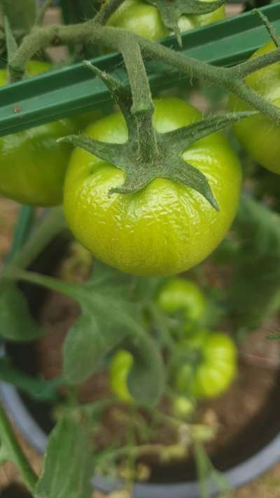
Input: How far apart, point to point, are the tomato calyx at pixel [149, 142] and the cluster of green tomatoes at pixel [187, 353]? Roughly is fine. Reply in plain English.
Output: The distance from the tomato calyx at pixel [149, 142] to the cluster of green tomatoes at pixel [187, 353] is 28 cm.
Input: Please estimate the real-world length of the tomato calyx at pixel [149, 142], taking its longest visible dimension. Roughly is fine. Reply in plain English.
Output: Along its longest axis, the tomato calyx at pixel [149, 142] measures 7 cm.
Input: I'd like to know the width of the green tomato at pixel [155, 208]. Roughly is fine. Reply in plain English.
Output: The real-world width of the green tomato at pixel [155, 208] is close to 6 cm.
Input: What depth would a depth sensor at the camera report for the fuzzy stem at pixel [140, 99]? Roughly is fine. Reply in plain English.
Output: Along the camera's viewing axis, the fuzzy stem at pixel [140, 99] is 26 cm out.
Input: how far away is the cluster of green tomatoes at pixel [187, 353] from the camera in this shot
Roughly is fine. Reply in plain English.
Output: The range from the camera to the cluster of green tomatoes at pixel [187, 353] is 53 cm.
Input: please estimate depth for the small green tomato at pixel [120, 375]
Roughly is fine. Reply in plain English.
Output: Looking through the camera, the small green tomato at pixel [120, 375] is about 53 cm away.
